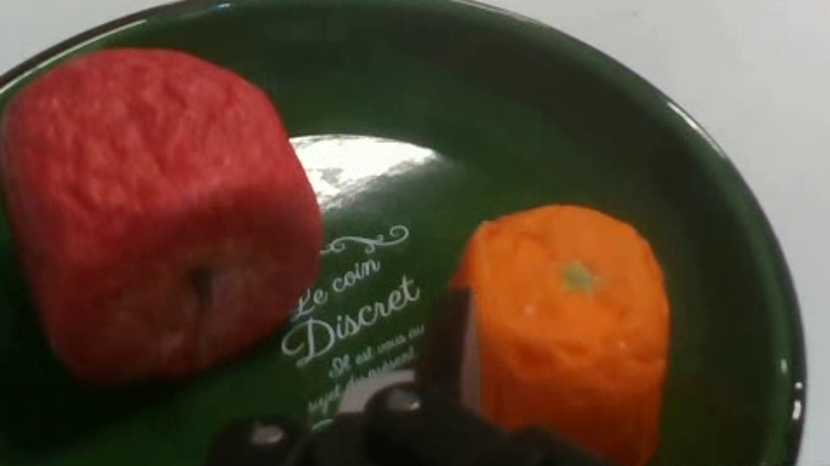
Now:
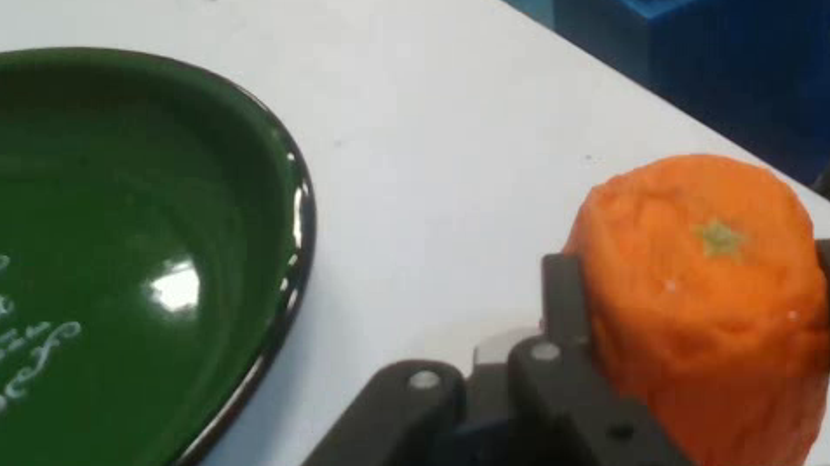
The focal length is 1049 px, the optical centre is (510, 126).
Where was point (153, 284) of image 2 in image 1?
hidden
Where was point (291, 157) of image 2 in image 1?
[766, 231]
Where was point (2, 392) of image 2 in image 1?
hidden
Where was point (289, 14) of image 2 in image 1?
[680, 14]
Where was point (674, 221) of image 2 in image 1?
moved
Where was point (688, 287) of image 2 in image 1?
moved
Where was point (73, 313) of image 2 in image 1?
hidden
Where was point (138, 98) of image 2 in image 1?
[568, 91]
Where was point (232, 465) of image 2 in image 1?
out of view
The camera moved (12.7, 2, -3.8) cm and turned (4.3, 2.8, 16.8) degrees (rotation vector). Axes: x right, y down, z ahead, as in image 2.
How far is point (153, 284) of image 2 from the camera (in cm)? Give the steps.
In image 1: hidden, so can't triangulate
Depth ≈ 31.8 cm
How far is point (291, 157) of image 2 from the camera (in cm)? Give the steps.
In image 1: (766, 231)
Lens distortion: small
Corrected for the turn = (766, 231) rotated by (-4.3, -2.8, -16.8) degrees = (745, 237)
Shift in x = 745 − 291 = 454 px
Pixels from centre = 745 − 510 = 235 px
Depth = (focal length × move right − pixels from centre × move ahead) ÷ shift = (1049 × 12.7 − 235 × (-3.8)) ÷ 454 = (13322.3 − (-893)) ÷ 454 = 14215.3 ÷ 454 = 31.3 cm
